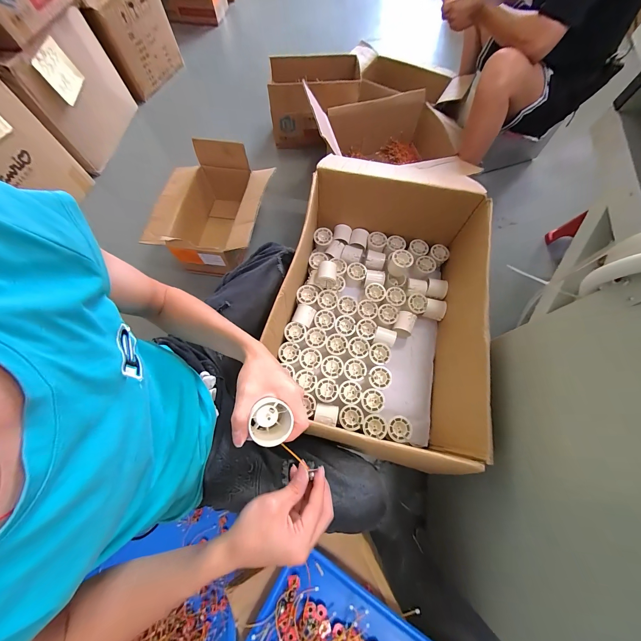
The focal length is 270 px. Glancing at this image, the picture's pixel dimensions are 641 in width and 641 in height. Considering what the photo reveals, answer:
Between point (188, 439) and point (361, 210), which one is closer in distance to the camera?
point (188, 439)

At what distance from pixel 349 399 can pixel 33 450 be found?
1.753 feet

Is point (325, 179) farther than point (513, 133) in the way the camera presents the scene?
No

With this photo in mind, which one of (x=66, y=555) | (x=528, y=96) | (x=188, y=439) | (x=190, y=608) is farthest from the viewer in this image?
(x=528, y=96)

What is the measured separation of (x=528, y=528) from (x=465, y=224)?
732 millimetres

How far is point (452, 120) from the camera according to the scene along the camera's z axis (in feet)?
3.851

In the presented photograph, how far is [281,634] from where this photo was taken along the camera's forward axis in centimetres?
43.4

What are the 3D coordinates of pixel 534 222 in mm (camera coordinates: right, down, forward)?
(889, -406, 1117)

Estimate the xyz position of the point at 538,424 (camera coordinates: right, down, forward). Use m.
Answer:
(0.570, 0.272, 0.704)

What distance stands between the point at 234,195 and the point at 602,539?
146.6cm

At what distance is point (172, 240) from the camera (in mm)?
880

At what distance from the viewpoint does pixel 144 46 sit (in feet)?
4.373

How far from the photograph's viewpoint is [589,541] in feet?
1.787

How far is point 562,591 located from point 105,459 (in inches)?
32.35

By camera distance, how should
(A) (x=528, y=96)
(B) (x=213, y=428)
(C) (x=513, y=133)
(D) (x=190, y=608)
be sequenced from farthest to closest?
(C) (x=513, y=133)
(A) (x=528, y=96)
(D) (x=190, y=608)
(B) (x=213, y=428)

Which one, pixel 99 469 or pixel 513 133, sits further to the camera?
pixel 513 133

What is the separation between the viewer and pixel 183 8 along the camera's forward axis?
5.399ft

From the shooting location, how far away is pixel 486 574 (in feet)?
2.014

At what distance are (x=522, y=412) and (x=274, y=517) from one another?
2.504 feet

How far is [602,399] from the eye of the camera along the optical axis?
0.635 meters

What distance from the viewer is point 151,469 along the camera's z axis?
0.332 metres

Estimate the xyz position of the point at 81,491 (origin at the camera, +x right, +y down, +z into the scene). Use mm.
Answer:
(-189, 136, 213)

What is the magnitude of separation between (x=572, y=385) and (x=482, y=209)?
0.500 m
